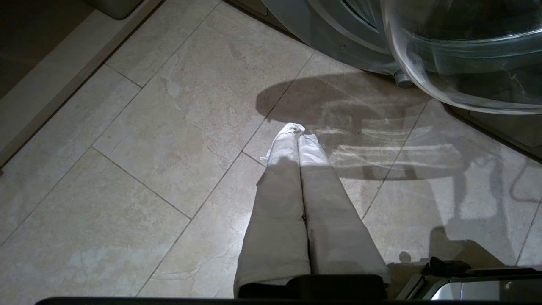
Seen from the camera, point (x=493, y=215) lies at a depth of 26.3 inches.
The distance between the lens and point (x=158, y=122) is 29.8 inches.
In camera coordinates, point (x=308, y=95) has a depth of 29.9 inches.
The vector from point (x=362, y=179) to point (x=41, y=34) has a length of 40.0 inches.
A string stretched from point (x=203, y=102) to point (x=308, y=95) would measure 11.5 inches.
